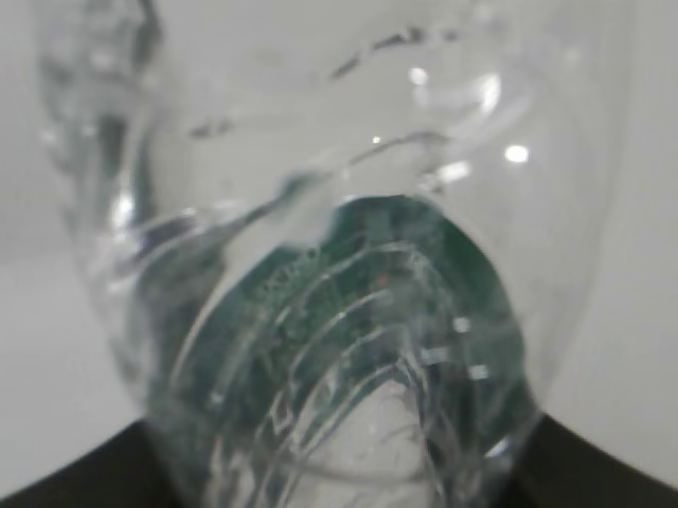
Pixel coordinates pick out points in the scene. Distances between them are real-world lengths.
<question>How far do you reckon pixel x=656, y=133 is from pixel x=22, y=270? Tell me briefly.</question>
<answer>32.2 centimeters</answer>
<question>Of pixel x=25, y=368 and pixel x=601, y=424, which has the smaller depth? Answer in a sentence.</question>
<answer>The closer one is pixel x=25, y=368.</answer>
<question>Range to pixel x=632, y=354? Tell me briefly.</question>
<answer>28.4 centimeters from the camera.</answer>
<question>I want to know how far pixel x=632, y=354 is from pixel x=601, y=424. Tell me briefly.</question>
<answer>Estimated: 4.2 centimeters.</answer>
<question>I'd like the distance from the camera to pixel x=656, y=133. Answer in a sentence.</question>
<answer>Pixel x=656, y=133 sits about 29.3 centimeters away.</answer>
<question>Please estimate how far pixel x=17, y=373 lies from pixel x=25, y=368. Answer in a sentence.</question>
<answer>They're about 0.3 centimeters apart.</answer>
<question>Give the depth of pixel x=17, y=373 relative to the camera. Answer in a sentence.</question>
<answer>I'd say 22.0 centimeters.</answer>
